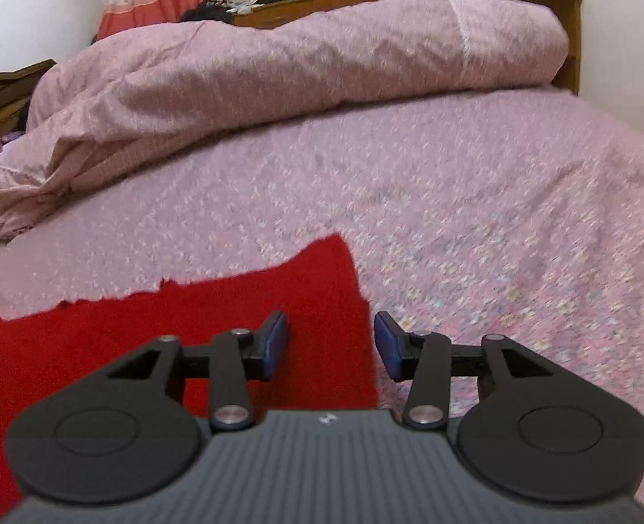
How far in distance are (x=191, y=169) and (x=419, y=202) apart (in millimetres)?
334

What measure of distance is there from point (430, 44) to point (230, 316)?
0.51 meters

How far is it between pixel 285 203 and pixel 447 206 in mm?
156

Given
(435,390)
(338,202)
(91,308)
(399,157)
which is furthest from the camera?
(399,157)

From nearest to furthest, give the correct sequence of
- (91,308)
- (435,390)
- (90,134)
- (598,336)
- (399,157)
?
(435,390) < (598,336) < (91,308) < (399,157) < (90,134)

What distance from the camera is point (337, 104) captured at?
1.624 ft

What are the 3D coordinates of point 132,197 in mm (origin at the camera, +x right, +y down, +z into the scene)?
(-282, -91, 428)

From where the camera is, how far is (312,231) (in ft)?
0.93

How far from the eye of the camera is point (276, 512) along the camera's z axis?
37mm

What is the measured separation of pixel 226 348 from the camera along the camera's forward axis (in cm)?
9.1

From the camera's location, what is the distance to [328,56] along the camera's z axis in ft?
1.43

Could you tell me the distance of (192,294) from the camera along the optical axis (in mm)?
210

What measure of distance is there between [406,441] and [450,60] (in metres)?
0.56

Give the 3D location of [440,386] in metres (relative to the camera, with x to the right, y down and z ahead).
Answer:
(0.026, 0.028, 0.068)

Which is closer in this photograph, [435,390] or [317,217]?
[435,390]

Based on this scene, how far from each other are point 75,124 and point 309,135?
41.9cm

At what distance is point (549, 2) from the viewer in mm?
1051

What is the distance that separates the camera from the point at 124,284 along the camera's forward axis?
28.4cm

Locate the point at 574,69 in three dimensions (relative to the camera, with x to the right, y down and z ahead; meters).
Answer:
(1.371, -1.017, 1.179)

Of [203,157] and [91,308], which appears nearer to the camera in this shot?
[91,308]

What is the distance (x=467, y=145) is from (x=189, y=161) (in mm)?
400

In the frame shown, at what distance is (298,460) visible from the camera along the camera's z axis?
48mm

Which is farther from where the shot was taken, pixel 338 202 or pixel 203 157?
pixel 203 157
